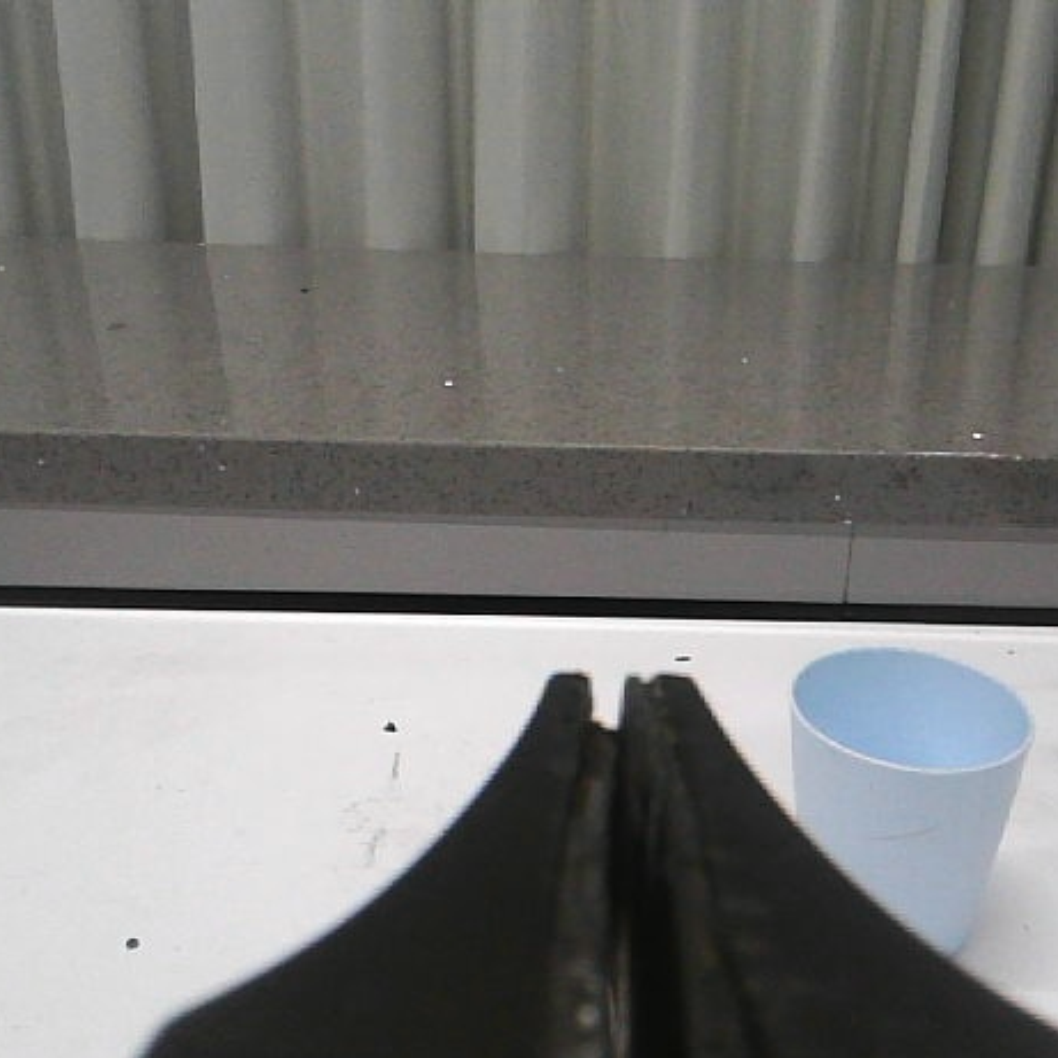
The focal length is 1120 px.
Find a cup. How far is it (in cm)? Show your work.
Position in the image: (907, 788)
Edge pixels: (793, 756), (1007, 825)
Span in the image = sqrt((1007 - 793)^2 + (825 - 756)^2) = 225 px
Actual span ≈ 6.8 cm
Distance from the camera = focal length * actual span / span in the image = 1120 * 6.8 / 225 = 33.8 cm
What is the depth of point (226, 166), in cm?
109.5
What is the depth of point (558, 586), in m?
0.603
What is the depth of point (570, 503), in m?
0.580
